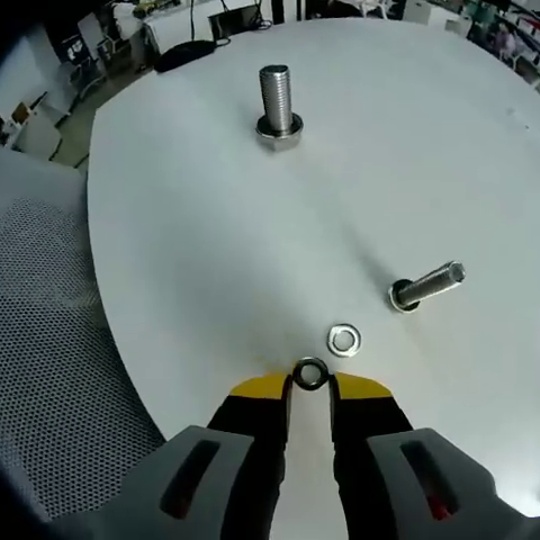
the dark-looking washer at (x=309, y=374)–the bright washer at (x=344, y=339) distance (millimeters) ... 28
grip width for the bright washer at (x=344, y=339) (millimeters) ... 19
lens-to-bright washer at (x=344, y=339) distance (millimeters) ... 129
